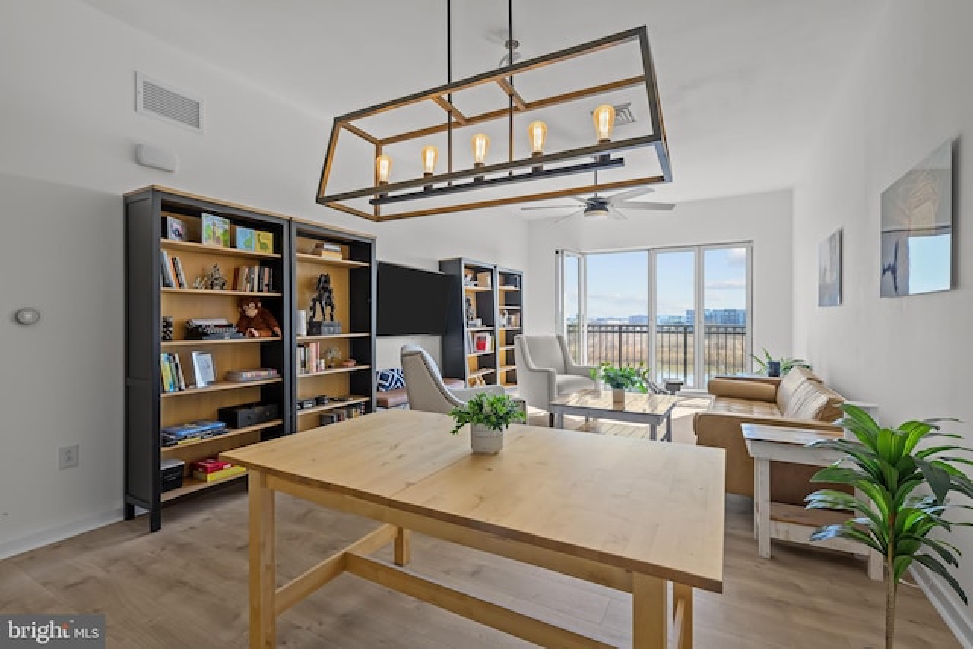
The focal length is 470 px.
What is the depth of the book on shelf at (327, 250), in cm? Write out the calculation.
Endpoints: (311, 249), (344, 257)
Physical size ≈ 28.4 cm
Apparent size = √((344 - 311)² + (257 - 249)²) = 34 px
Distance from the camera = focal length × physical size / apparent size = 470 × 28.4 / 34 = 392.6 cm
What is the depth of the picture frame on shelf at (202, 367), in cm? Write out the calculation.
Endpoints: (201, 351), (206, 387)
Physical size ≈ 23.4 cm
Apparent size = √((206 - 201)² + (387 - 351)²) = 36 px
Distance from the camera = focal length × physical size / apparent size = 470 × 23.4 / 36 = 305.5 cm
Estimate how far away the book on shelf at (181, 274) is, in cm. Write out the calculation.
Endpoints: (176, 256), (182, 288)
Physical size ≈ 19.8 cm
Apparent size = √((182 - 176)² + (288 - 256)²) = 33 px
Distance from the camera = focal length × physical size / apparent size = 470 × 19.8 / 33 = 282.0 cm
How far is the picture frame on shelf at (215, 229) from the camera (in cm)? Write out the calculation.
Endpoints: (215, 215), (215, 246)
Physical size ≈ 20.0 cm
Apparent size = 246 - 215 = 31 px
Distance from the camera = focal length × physical size / apparent size = 470 × 20.0 / 31 = 303.2 cm
